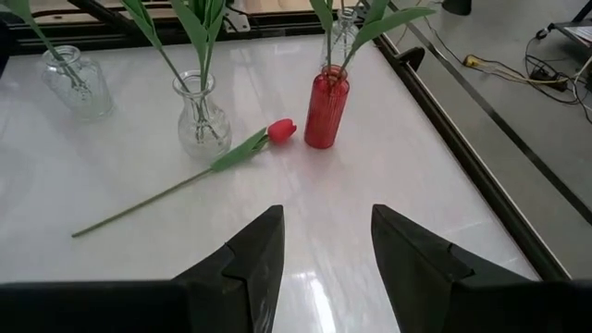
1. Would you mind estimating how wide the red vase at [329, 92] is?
About 4.8 centimetres, judging by the image.
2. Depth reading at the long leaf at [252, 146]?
That's 45.6 centimetres.
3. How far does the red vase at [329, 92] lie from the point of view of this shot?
Close to 40.6 centimetres.
